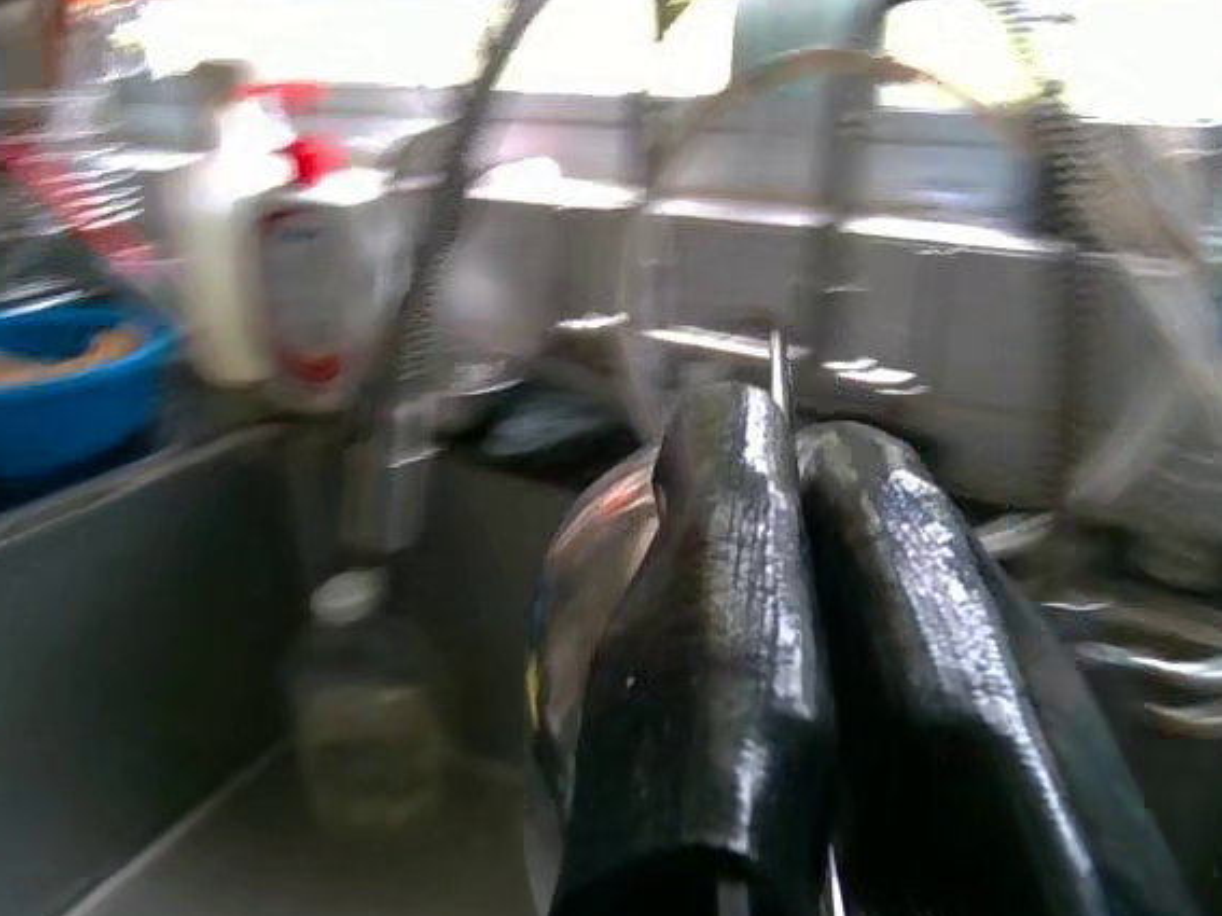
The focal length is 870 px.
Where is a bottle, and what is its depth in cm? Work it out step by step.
Pixel: (371, 742)
Edges: (296, 717), (427, 690)
Apparent span = √((427 - 296)² + (717 - 690)²) = 134 px
Actual span ≈ 7.5 cm
Depth = focal length × actual span / apparent span = 870 × 7.5 / 134 = 48.7 cm
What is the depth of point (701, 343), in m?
0.410
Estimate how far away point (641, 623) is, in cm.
6.1
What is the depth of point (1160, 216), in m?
0.275
